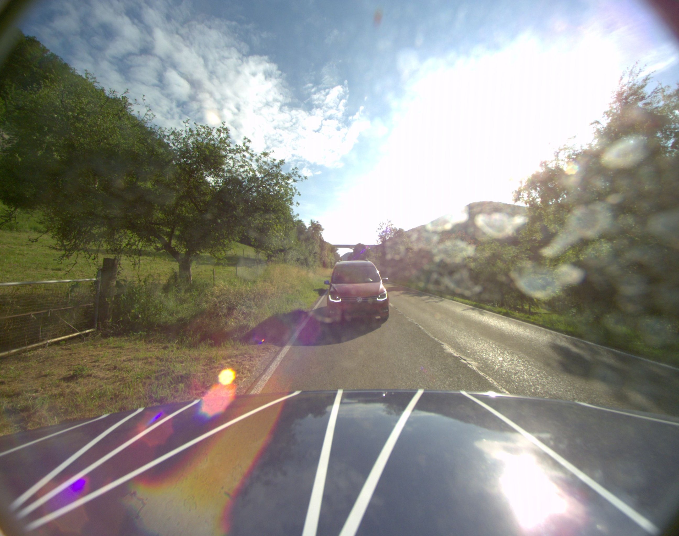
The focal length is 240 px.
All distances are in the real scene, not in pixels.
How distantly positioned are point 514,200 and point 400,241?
4145 cm

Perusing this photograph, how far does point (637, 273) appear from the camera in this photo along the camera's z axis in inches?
317

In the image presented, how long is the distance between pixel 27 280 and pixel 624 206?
902 inches

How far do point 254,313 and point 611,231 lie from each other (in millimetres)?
13179

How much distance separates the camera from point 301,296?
11.6 metres

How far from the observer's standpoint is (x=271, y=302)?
380 inches

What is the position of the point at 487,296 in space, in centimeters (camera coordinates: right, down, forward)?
(882, 157, 1438)

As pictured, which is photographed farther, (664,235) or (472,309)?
(472,309)

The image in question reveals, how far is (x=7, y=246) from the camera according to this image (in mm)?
14112

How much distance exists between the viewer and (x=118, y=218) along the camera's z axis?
26.0 feet

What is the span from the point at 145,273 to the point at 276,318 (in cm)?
1214

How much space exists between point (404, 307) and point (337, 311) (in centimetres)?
437

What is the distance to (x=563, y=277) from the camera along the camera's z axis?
32.8 ft

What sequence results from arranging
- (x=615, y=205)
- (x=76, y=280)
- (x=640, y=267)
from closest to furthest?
(x=640, y=267), (x=615, y=205), (x=76, y=280)

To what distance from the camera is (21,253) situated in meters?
13.0

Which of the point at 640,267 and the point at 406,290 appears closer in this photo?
the point at 640,267

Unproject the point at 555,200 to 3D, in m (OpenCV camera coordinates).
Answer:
(10.02, -3.27, 11.13)

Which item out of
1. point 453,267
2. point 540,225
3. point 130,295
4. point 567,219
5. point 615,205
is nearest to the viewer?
point 130,295

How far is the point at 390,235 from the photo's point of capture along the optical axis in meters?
54.3

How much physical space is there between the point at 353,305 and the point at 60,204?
9623 millimetres

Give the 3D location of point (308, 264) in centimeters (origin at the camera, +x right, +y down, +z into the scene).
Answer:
(-462, -81, 3380)

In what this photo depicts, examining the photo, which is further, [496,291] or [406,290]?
[406,290]

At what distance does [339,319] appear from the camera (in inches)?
251
